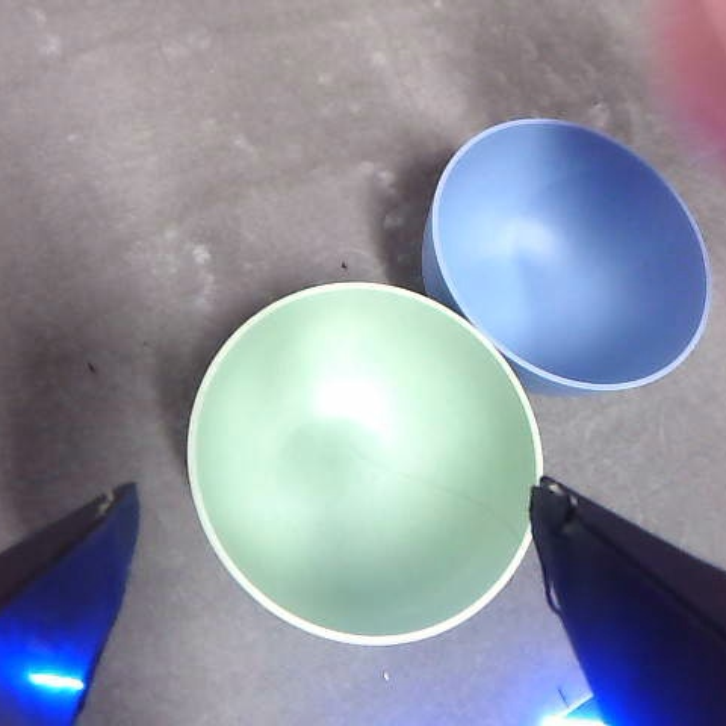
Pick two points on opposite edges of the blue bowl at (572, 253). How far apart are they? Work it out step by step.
Real span ≈ 14.8 cm
Opposite edges: (457, 152), (680, 362)
Span in the image = √((680 − 457)² + (362 − 152)²) = 306 px
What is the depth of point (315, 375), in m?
0.348
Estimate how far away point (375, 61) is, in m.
0.453
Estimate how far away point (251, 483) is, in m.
0.323
